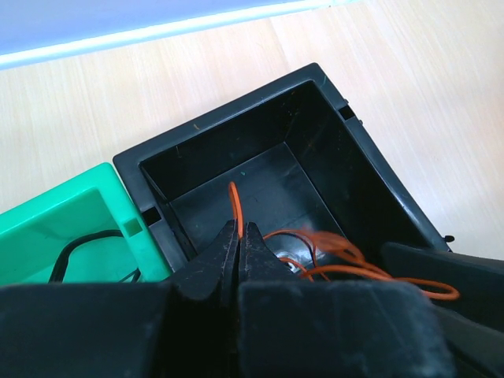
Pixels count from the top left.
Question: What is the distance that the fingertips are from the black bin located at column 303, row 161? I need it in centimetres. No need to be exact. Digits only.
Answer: 9

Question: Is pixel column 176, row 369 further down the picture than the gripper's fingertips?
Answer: yes

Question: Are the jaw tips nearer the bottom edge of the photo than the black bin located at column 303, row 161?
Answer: yes

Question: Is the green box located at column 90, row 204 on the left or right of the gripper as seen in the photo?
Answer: left

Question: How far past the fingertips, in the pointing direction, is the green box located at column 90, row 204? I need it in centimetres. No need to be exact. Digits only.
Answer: 1

